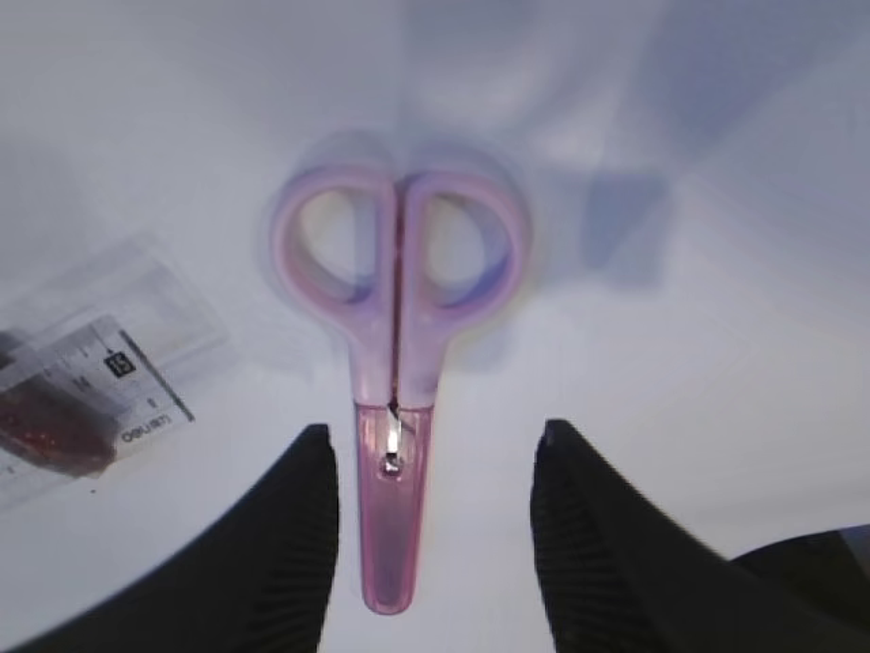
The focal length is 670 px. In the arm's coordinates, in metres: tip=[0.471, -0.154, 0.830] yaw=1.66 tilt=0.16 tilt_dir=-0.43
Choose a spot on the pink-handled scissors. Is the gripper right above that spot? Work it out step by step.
Pink-handled scissors: at (397, 327)
Spot straight below the gripper: (439, 339)
Error right in the image ≈ -0.009 m
Error up in the image ≈ 0.003 m
Image right, in the arm's axes = (cos(yaw), sin(yaw)) = (cos(1.66), sin(1.66)) = (-0.089, 0.996)
Image up, in the arm's axes = (-sin(yaw), cos(yaw)) = (-0.996, -0.089)
Move = error right · image right + error up · image up = -0.009 · (-0.089, 0.996) + 0.003 · (-0.996, -0.089) = (-0.002, -0.009) m
Goal = tip + move = (0.471, -0.154) + (-0.002, -0.009) = (0.469, -0.163) m
Length of the move = √((-0.002)² + (-0.009)²) = 0.009 m
Lined up (within 0.02 m)? 0.009 < 0.02, so yes
